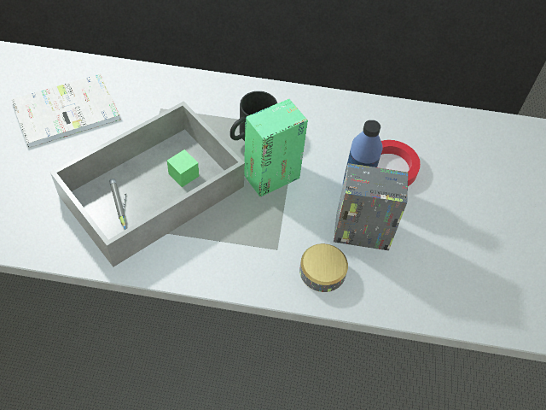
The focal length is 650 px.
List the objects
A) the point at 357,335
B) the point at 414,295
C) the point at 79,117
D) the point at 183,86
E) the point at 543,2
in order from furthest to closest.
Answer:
the point at 357,335, the point at 543,2, the point at 183,86, the point at 79,117, the point at 414,295

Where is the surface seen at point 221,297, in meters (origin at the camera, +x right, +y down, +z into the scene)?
(-0.091, 0.164, 1.157)

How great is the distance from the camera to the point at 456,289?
1.192m

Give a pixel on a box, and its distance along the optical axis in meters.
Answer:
[370,206], 1.126 meters

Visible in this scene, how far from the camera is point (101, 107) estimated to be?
1380 millimetres

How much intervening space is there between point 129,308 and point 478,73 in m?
1.257

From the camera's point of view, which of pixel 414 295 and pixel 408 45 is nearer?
pixel 414 295

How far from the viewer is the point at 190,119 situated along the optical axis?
1317 mm

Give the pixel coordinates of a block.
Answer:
[182,168]

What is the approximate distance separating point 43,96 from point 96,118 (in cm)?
13.6

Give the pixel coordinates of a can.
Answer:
(323, 267)

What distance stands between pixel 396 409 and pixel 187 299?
103.0cm

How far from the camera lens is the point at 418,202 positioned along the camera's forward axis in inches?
51.20

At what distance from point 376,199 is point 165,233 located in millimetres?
397

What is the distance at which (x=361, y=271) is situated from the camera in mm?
1203

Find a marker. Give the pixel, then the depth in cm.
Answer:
[118,202], 123.7 cm

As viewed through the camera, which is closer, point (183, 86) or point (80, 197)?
point (80, 197)

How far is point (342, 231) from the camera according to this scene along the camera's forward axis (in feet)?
3.938

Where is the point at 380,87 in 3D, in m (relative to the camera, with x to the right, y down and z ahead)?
(0.303, -0.332, 1.860)

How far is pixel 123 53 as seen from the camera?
74.78 inches

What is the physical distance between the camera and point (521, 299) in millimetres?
1188
